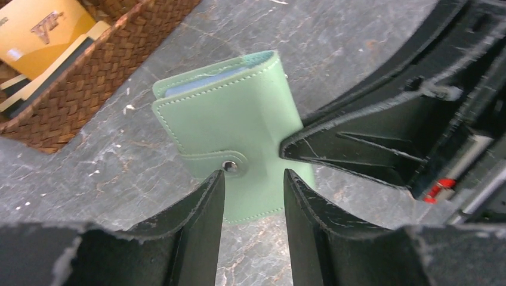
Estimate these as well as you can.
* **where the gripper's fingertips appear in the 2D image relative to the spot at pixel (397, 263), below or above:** above
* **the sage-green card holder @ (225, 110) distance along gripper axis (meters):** 0.02
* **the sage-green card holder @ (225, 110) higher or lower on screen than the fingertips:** higher
